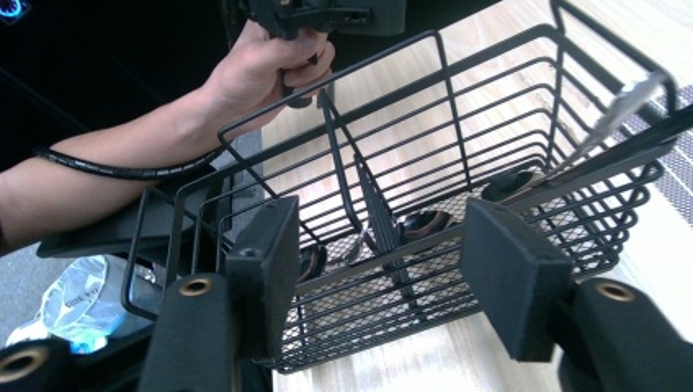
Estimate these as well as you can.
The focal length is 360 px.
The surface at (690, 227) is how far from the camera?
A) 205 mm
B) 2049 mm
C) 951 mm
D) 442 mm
A) 205 mm

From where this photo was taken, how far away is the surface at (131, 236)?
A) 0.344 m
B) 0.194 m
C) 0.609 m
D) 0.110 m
A) 0.344 m

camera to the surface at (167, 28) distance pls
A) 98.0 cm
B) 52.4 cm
A) 98.0 cm

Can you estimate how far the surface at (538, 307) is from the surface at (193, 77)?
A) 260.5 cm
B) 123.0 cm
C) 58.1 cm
B) 123.0 cm

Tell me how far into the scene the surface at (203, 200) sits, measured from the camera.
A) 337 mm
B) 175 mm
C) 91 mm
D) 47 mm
A) 337 mm

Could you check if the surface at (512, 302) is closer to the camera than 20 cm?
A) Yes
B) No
A) Yes

